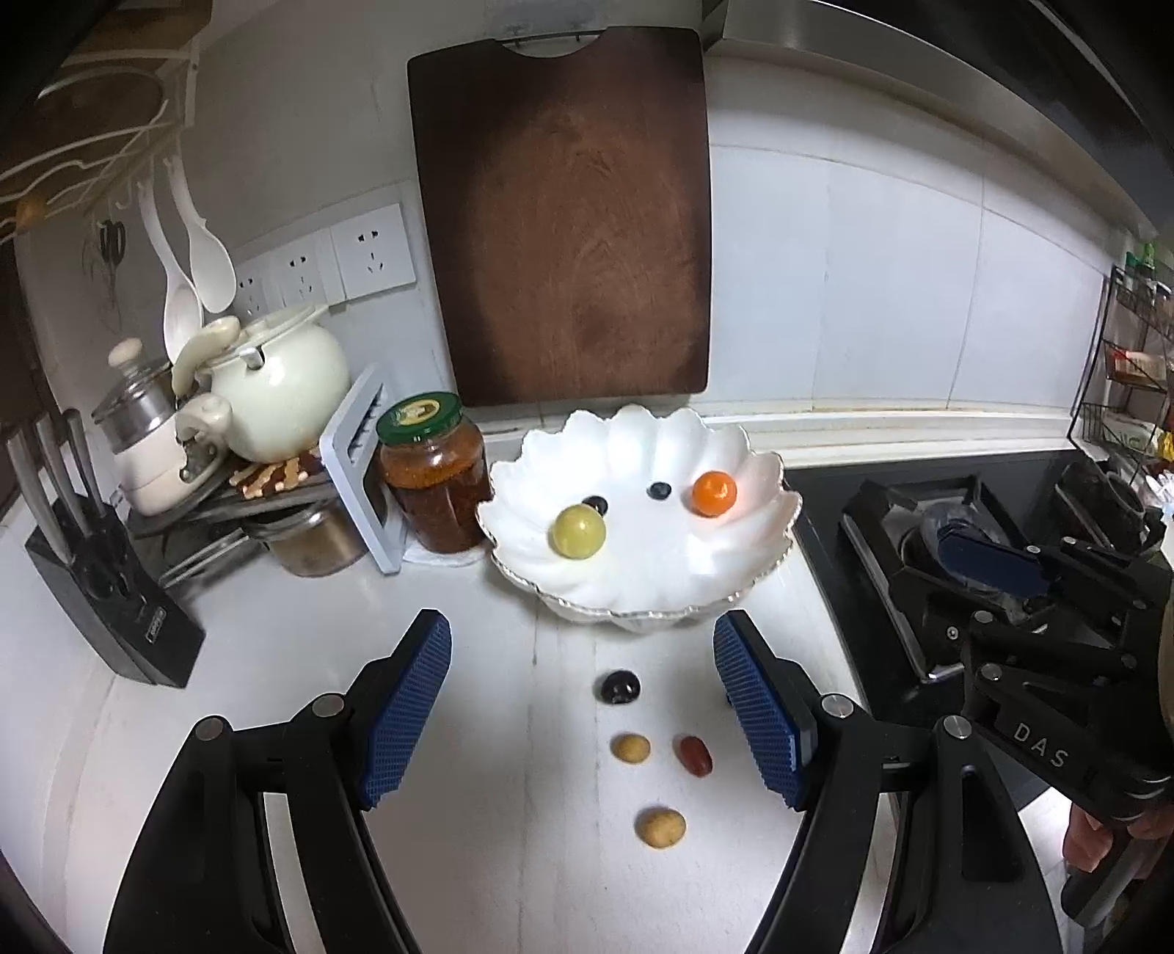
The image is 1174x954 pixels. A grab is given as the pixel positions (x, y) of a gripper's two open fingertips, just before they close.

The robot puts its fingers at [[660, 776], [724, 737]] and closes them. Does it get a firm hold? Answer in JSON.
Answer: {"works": true}

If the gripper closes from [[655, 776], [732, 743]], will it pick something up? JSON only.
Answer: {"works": true}

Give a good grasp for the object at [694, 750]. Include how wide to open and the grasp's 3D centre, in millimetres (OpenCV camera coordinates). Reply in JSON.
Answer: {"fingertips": [[668, 771], [718, 746]], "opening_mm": 39, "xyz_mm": [76, 177, 263]}

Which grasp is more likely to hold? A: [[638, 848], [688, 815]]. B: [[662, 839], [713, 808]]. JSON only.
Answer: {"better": "A", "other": "finger_hits_object"}

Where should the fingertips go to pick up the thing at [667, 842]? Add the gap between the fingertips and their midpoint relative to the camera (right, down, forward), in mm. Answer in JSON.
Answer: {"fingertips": [[631, 816], [696, 844]], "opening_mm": 47, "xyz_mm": [52, 210, 225]}

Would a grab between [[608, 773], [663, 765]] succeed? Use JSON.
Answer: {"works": false, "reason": "slips"}

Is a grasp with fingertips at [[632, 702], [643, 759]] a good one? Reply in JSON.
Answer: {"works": false, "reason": "blocked"}

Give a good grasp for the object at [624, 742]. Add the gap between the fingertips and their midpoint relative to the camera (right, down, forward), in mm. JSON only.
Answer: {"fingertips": [[603, 753], [664, 751]], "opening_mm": 42, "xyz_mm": [36, 174, 271]}

